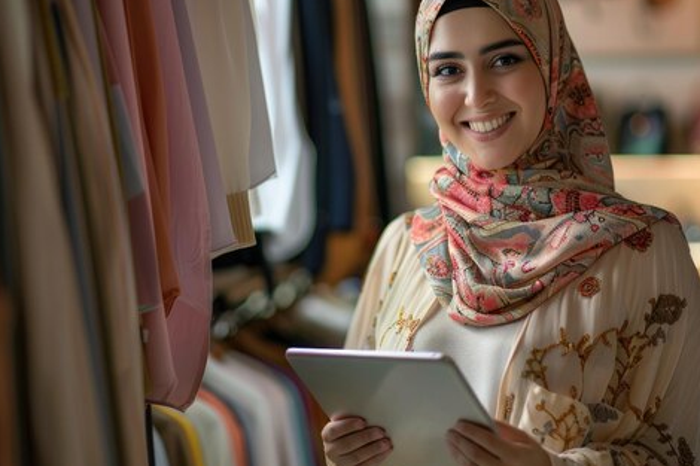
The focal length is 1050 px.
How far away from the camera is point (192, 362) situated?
138 centimetres

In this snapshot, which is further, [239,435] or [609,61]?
[609,61]

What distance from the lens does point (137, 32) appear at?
1260 millimetres

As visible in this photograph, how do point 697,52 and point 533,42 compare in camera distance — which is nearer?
point 533,42

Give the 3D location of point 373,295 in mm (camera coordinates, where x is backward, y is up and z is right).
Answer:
(-1626, -97, 36)

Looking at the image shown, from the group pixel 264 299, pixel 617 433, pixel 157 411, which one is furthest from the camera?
pixel 264 299

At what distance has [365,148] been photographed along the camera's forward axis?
3.07 meters

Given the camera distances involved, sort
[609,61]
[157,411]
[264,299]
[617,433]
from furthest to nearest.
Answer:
1. [609,61]
2. [264,299]
3. [157,411]
4. [617,433]

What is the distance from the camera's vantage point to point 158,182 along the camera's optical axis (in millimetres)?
1261

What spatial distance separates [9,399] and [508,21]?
815 millimetres

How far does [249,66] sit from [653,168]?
296 cm

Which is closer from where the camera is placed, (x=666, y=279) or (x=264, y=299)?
(x=666, y=279)

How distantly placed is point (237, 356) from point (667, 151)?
102 inches

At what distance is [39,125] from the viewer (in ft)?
3.14

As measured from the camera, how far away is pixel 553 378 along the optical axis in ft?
4.39

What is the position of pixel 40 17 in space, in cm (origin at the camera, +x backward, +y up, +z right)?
(-99, 20, -29)

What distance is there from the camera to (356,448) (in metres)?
1.31

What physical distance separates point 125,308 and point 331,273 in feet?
6.61

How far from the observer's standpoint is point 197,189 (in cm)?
131

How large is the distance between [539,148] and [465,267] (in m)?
0.20

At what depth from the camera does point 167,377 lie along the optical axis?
1.23 metres

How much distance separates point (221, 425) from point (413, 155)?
7.16ft

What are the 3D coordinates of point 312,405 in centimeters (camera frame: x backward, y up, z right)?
(-218, -36, -8)
